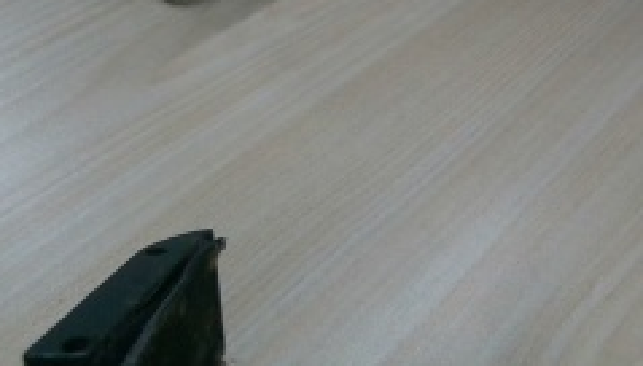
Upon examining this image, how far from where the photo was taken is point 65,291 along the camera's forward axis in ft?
0.540

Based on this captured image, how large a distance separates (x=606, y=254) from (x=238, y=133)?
4.80 inches

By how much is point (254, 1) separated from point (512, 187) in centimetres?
13.8

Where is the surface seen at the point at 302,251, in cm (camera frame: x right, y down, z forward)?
(-0.5, 1.9, 16.6)

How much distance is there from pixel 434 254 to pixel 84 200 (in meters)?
0.106

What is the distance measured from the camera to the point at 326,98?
0.208 metres

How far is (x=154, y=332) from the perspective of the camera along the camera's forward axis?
7.5 centimetres

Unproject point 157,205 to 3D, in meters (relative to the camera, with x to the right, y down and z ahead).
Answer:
(-0.048, 0.007, 0.182)

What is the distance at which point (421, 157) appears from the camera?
18.6cm

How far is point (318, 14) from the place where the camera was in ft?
0.794

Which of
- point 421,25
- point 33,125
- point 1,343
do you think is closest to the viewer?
point 1,343

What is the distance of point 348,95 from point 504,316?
0.097 metres

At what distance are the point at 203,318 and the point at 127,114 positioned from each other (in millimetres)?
136

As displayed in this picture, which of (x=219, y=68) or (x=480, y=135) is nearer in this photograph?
(x=480, y=135)

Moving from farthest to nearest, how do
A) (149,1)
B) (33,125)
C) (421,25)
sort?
1. (149,1)
2. (421,25)
3. (33,125)

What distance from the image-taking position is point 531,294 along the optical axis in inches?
5.91

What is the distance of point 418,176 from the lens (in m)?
0.181

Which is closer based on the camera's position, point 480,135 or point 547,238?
point 547,238

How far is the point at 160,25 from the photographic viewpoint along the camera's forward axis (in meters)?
0.244

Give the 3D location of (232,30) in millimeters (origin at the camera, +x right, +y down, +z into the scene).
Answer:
(-34, -59, 238)

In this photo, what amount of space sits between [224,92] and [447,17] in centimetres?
9.4

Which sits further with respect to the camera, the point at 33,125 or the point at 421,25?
the point at 421,25

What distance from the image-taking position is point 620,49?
215 millimetres
